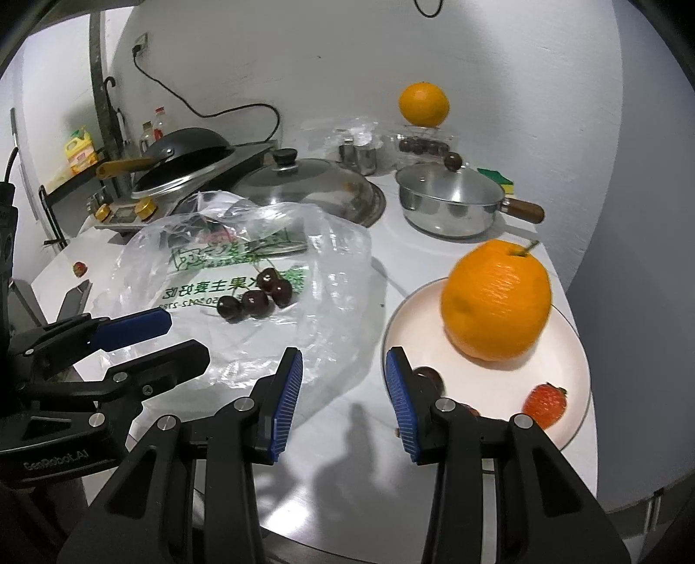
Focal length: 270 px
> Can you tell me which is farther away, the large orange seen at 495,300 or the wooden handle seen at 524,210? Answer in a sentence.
Given the large orange seen at 495,300 and the wooden handle seen at 524,210, the farther one from the lens is the wooden handle.
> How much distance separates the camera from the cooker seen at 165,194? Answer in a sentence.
In this image, the depth of the cooker seen at 165,194 is roughly 15.7 inches.
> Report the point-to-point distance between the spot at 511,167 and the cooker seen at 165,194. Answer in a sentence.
The Euclidean distance from the spot at 511,167 to the cooker seen at 165,194 measures 29.7 inches.
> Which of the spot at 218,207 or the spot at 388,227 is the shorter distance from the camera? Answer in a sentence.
Weighing the spot at 218,207 against the spot at 388,227 for camera distance, the nearer is the spot at 218,207.
